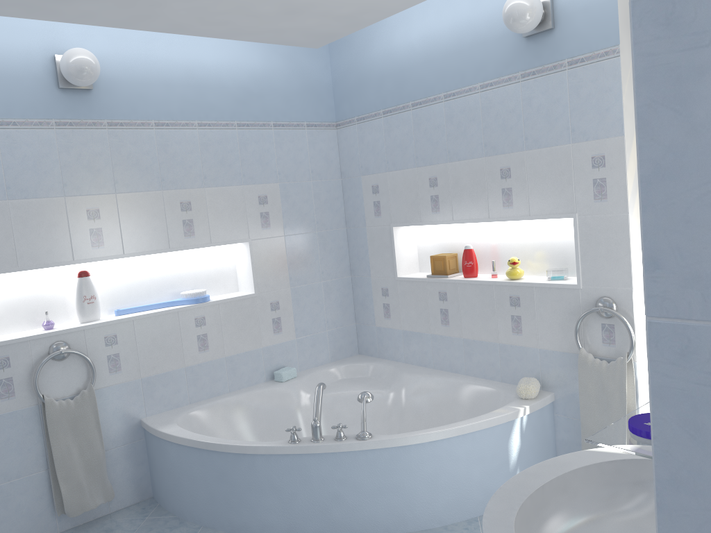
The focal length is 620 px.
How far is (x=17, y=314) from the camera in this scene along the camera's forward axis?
3.12 m

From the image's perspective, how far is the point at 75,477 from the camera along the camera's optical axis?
10.0 feet

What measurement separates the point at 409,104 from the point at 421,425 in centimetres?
186

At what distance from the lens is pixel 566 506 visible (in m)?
1.38

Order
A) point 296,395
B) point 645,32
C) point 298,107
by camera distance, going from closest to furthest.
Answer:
1. point 645,32
2. point 296,395
3. point 298,107

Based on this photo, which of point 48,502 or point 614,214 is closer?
point 614,214

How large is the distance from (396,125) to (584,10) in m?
1.28

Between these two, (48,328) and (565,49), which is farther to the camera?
(48,328)

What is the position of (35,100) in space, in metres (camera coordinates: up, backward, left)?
(0.80, -2.99, 1.55)

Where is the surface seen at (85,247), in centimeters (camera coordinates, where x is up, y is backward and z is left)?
(10, -314, 138)

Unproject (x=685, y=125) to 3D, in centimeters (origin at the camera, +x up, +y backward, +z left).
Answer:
(14, -60, -32)

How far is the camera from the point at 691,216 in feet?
2.01

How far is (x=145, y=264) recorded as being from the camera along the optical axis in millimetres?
3534

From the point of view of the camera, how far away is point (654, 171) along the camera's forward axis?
0.63 metres

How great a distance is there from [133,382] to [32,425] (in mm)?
516

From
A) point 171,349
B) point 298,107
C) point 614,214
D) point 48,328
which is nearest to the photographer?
point 614,214

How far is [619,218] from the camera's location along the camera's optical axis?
272 centimetres

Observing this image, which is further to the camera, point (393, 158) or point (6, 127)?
point (393, 158)

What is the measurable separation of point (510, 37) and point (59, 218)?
2404 millimetres

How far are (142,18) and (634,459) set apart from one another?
258 centimetres

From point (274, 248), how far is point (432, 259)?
0.99 m

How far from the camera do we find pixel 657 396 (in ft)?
2.18

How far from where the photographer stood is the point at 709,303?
61 centimetres
